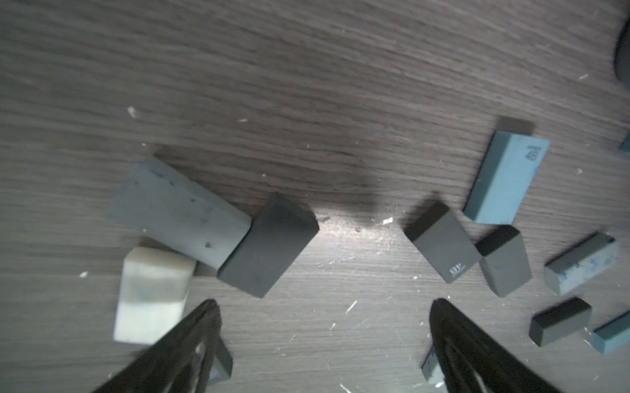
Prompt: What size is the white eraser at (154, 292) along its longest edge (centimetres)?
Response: Roughly 4.5 centimetres

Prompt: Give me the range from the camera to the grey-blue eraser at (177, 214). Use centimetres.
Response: Roughly 8.2 centimetres

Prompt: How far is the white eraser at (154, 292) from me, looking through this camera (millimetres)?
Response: Roughly 94 millimetres

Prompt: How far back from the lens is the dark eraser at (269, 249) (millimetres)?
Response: Roughly 97 millimetres

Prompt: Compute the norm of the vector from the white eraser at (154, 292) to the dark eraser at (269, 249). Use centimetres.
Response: Roughly 5.2 centimetres

